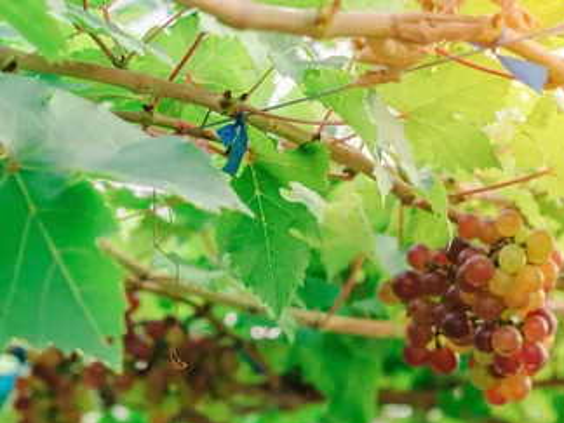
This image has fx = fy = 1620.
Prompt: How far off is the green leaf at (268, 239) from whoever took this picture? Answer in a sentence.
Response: The camera's distance to the green leaf at (268, 239) comes out to 99.7 cm.

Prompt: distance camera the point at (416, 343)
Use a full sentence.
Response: Seen from the camera, the point at (416, 343) lies at a depth of 116.3 cm.

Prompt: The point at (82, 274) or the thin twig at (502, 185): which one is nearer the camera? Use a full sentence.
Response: The point at (82, 274) and the thin twig at (502, 185) differ in depth, and the closer of them is the point at (82, 274).

